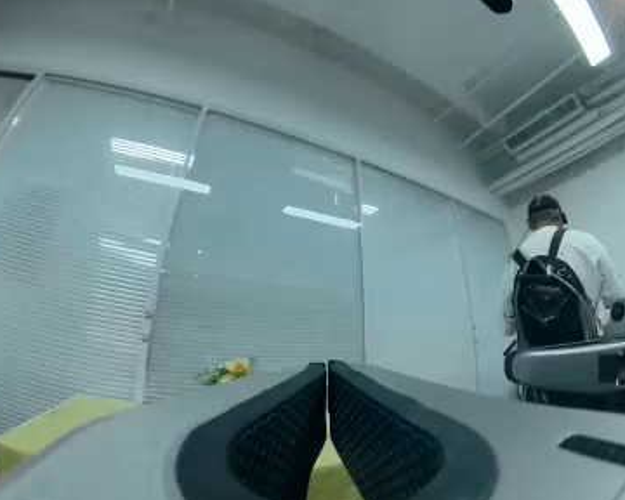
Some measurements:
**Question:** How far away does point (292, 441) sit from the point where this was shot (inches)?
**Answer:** It's about 3.3 inches away.

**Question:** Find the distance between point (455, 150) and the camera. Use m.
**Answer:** The depth is 2.600 metres.

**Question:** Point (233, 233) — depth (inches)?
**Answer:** Roughly 49.4 inches.

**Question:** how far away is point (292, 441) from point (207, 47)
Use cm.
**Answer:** Looks like 219.0 centimetres.

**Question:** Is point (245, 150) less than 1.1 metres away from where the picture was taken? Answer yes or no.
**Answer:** No.

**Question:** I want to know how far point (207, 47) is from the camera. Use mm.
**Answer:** I'd say 1493 millimetres.

